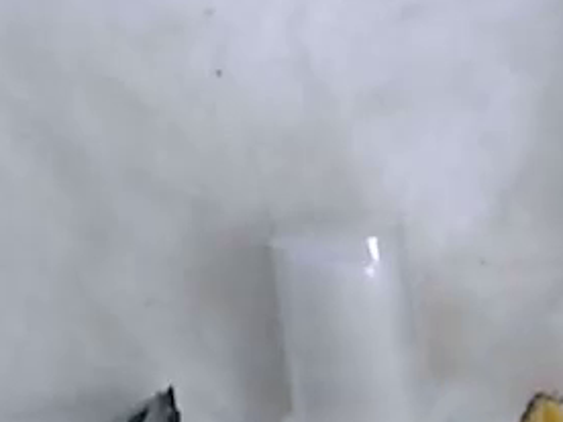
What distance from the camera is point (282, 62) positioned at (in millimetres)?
127

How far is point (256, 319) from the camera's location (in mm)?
129

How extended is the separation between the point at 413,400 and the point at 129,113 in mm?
54

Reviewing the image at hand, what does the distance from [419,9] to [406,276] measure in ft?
0.121

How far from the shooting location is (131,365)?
0.125 metres

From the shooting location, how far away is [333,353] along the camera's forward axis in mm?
120

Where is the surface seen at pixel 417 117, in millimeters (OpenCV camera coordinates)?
(19, -13, 132)

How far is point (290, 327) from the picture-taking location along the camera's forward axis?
4.89 inches

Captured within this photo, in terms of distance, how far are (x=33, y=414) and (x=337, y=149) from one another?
0.182ft

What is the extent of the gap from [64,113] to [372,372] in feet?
0.173

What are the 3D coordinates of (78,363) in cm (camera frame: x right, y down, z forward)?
(-2.8, 2.1, 12.4)

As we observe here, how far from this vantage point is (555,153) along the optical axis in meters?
0.137

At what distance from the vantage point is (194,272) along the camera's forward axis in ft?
0.414

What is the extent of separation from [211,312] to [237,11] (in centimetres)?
4.1

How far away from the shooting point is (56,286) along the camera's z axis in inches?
4.81

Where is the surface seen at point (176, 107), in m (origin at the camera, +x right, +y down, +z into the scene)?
(-0.014, -0.014, 0.124)

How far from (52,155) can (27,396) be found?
0.033m

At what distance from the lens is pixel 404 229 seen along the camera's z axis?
132 mm
